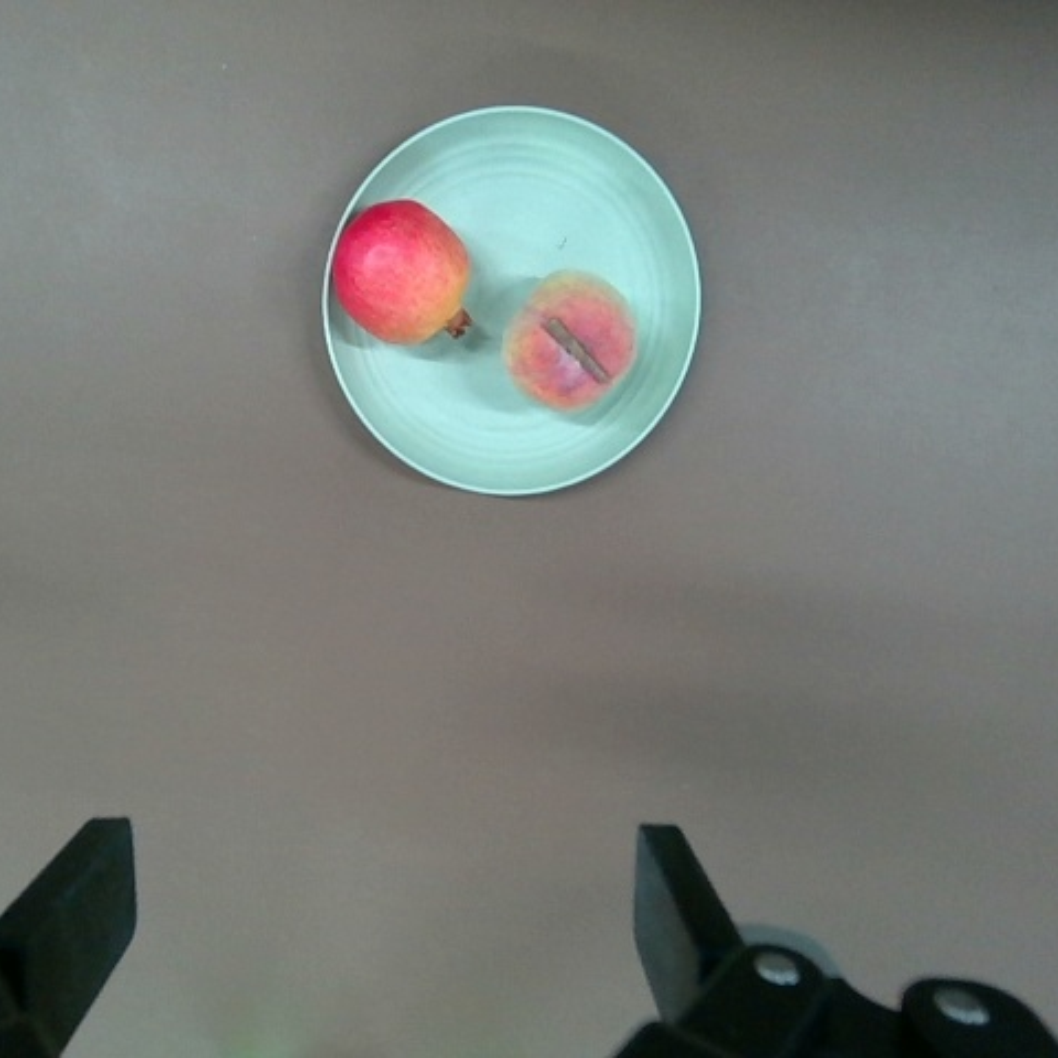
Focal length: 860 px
Is the red fruit at <402, 270> narrower than a width of 0.048 metres?
No
Relative to the red fruit at <402, 270>, how far left/right, up/down and forward/back is the mint green plate at <543, 197>, using the camera's directions? Report lengths in m.
Right by 0.082 metres, up by 0.062 metres, forward by 0.057 metres
